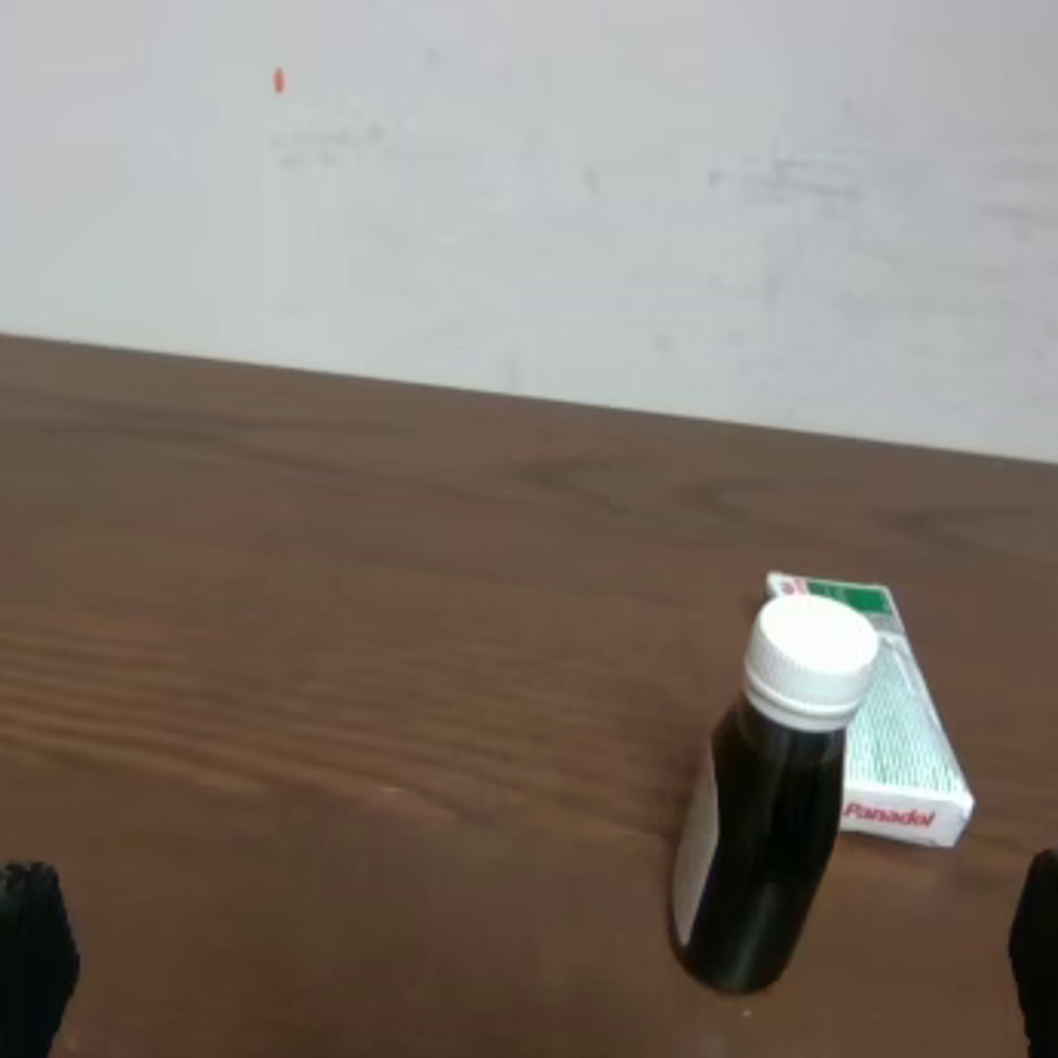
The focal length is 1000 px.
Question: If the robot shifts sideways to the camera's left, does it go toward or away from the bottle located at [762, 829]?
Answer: Away from.

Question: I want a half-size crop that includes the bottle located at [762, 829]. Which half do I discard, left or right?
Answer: Left.

